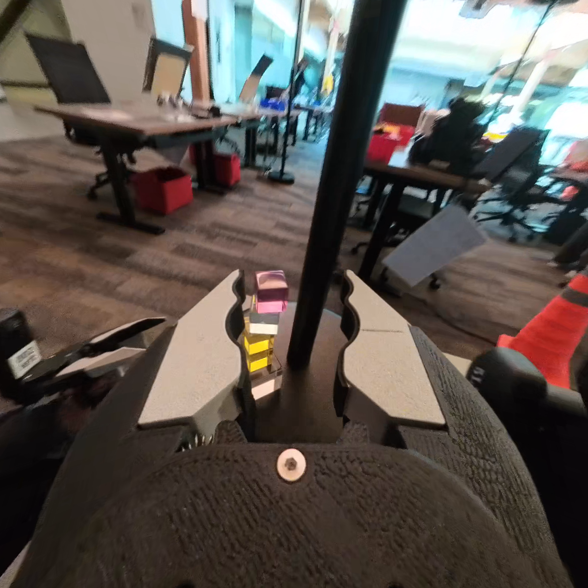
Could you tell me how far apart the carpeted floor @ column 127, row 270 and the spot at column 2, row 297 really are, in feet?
1.8ft
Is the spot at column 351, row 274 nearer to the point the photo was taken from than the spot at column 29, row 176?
yes
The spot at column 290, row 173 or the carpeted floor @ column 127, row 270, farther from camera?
the spot at column 290, row 173
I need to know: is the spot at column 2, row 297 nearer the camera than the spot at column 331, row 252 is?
no
